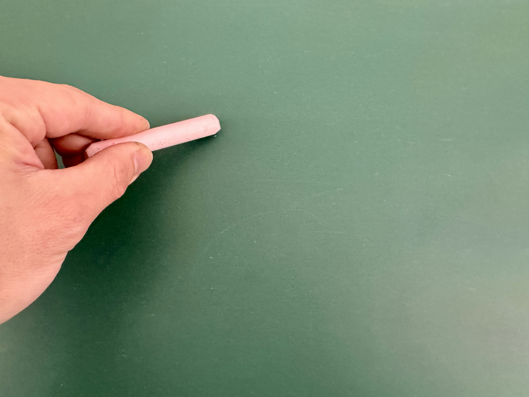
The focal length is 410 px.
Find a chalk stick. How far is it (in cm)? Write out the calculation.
Pixel: (165, 134)
Edges: (84, 151), (220, 125)
Size in pixels = sqrt((220 - 84)^2 + (151 - 125)^2) = 138 px
Real size ≈ 7.0 cm
Distance from the camera = focal length * real size / size in pixels = 410 * 7.0 / 138 = 20.8 cm
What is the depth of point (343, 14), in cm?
22.5
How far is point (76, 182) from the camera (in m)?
0.18
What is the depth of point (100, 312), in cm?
21.9
